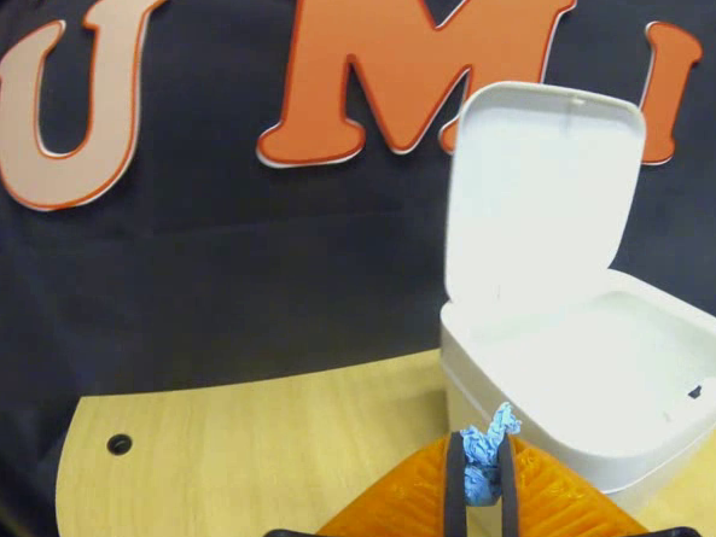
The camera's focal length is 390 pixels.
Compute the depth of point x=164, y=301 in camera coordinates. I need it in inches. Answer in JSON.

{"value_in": 18.2}

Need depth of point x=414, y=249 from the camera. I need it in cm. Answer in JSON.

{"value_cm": 50.9}

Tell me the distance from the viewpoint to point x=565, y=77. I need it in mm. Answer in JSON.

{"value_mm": 411}

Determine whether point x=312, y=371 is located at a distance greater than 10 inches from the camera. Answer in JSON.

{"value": true}

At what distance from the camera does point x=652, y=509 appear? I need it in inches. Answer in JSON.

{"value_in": 10.3}

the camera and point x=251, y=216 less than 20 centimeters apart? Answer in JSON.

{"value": false}

